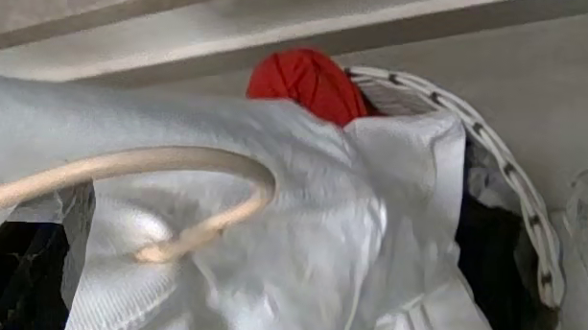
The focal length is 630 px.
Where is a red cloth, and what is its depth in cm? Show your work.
Pixel: (299, 75)
Edges: (257, 66), (363, 99)
Span in pixels = √((363 - 257)² + (99 - 66)²) = 111 px
Real span ≈ 8.9 cm
Depth = focal length · real span / span in pixels = 630 · 8.9 / 111 = 50.5 cm
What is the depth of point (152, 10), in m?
0.748
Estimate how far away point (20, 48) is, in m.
0.933
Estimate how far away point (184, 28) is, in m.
0.848
